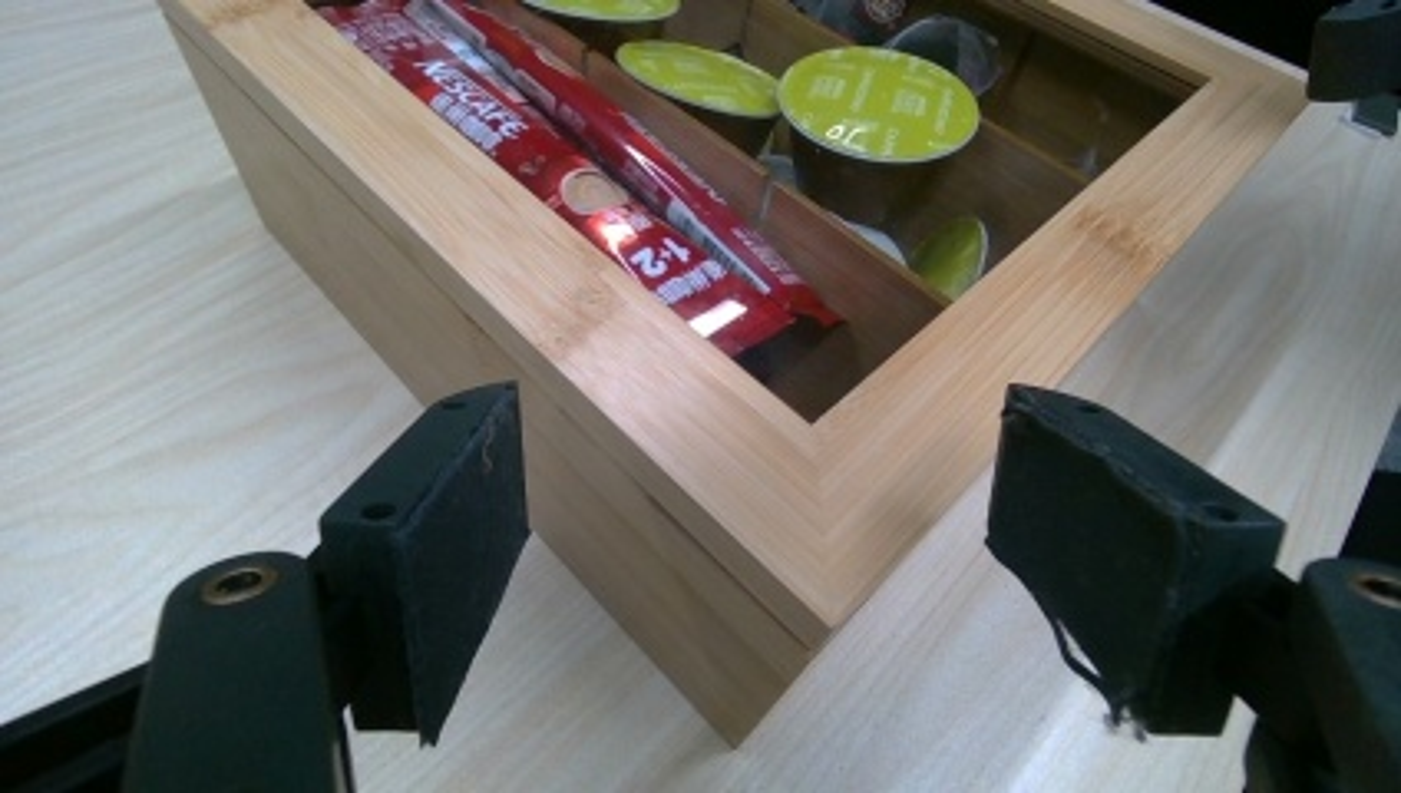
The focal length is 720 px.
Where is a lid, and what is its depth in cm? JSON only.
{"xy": [883, 107], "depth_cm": 18.6}
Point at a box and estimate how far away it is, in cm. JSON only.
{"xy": [741, 490], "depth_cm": 10.9}
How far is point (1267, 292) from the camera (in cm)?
28.9
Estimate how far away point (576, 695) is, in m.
0.170
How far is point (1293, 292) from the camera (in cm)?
29.1
